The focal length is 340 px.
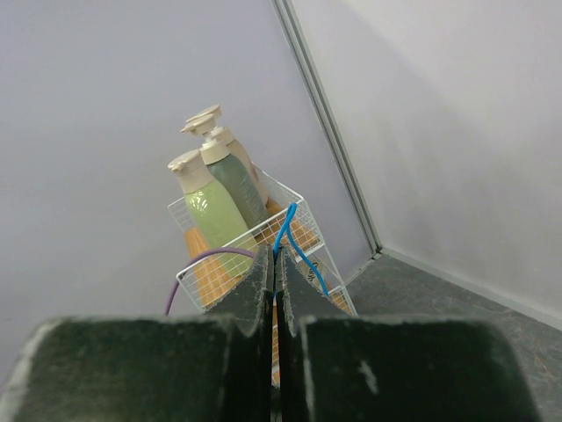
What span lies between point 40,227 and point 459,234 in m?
0.882

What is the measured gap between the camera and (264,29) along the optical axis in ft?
2.650

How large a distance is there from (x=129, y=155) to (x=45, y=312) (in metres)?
0.360

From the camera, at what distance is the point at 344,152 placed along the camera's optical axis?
966 mm

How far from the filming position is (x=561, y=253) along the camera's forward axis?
1.959 feet

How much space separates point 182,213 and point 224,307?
72.7cm

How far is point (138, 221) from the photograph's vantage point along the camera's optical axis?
746 millimetres

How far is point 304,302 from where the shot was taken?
8.7cm

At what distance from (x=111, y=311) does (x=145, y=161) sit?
338 mm

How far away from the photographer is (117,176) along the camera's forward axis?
0.709m

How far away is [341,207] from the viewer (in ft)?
3.365

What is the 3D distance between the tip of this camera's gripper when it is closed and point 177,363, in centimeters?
11.4

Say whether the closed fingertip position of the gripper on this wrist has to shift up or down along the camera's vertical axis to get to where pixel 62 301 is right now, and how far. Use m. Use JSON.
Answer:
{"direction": "down", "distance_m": 0.167}

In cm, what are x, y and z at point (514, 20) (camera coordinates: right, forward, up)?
(32.0, 46.3, 26.0)

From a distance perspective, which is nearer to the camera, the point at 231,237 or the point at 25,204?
the point at 231,237

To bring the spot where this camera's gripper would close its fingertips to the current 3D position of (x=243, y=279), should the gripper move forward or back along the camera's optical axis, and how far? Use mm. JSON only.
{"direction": "back", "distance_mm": 43}

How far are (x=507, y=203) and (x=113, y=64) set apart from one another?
2.617 ft

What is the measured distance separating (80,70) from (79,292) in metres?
0.441

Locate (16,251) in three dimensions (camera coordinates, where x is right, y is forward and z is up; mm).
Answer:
(-500, 644, -77)

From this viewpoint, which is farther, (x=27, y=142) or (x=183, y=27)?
(x=183, y=27)

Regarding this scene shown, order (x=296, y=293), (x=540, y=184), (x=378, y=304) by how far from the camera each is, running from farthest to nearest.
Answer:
1. (x=378, y=304)
2. (x=540, y=184)
3. (x=296, y=293)

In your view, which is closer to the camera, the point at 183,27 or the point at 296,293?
the point at 296,293

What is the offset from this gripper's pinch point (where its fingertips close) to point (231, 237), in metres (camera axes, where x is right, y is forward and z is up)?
(-0.064, 0.324, -0.018)

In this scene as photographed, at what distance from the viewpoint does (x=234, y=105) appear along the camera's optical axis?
80.6 cm

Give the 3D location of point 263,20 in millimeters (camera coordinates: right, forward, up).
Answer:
(-37, 802, 449)

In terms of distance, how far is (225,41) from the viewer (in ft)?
2.516

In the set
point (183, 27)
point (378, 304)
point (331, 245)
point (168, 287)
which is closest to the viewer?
point (183, 27)
